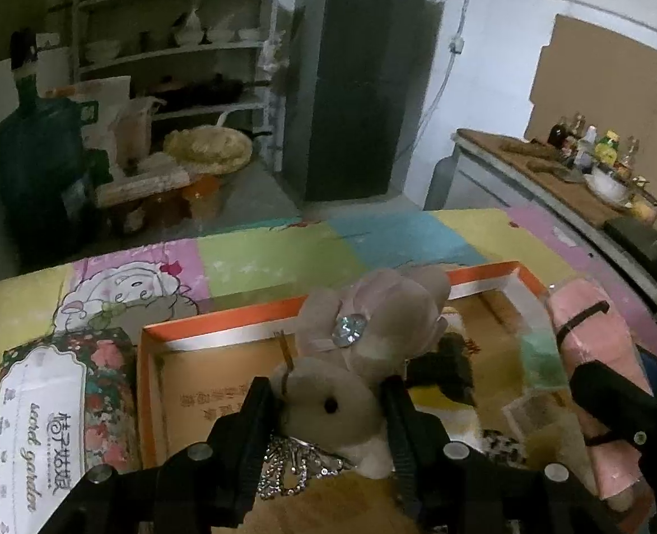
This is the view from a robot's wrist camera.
Let me know the depth of the colourful patchwork tablecloth at x=266, y=259.
(a) 0.145 m
(b) 0.288 m
b
The pink pack at x=596, y=348 and the orange-rimmed cardboard box at x=223, y=317: which is further from the camera?
(a) the pink pack
(b) the orange-rimmed cardboard box
b
Compute the depth of the beige plush rabbit at x=344, y=399 in camera coordinates.
(a) 0.104 m
(b) 0.148 m
a
